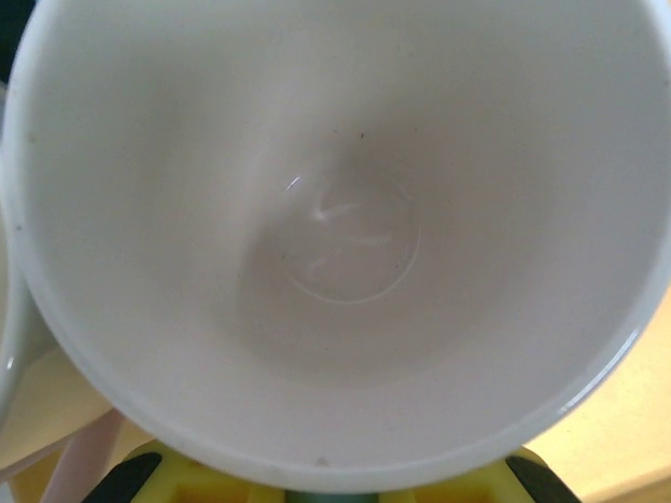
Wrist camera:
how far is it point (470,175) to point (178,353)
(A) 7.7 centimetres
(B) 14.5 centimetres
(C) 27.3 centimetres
A
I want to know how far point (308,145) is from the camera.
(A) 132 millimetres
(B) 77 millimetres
A
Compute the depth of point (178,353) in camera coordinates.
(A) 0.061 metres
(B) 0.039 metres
A
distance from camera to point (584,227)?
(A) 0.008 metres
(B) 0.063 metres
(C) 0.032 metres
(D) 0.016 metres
B
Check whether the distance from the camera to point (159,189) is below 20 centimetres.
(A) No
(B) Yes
B
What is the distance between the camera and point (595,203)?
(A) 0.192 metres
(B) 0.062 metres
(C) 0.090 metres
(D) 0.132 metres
B
